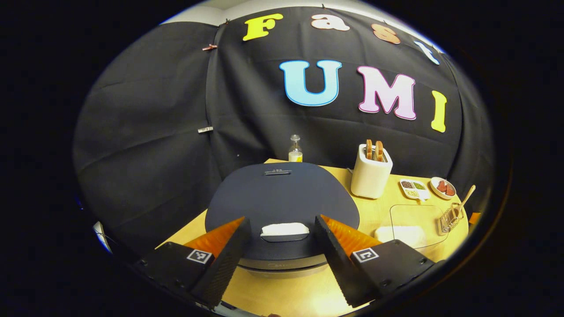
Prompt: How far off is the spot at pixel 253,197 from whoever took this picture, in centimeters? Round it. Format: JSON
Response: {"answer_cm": 20}

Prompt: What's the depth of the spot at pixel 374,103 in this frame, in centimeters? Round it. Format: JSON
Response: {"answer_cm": 54}

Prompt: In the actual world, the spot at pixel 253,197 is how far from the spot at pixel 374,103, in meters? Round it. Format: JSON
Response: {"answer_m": 0.72}

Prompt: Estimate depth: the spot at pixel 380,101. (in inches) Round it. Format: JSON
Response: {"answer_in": 20}

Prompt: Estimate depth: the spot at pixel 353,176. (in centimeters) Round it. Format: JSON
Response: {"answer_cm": 51}

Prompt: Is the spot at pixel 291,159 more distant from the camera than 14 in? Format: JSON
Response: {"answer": true}

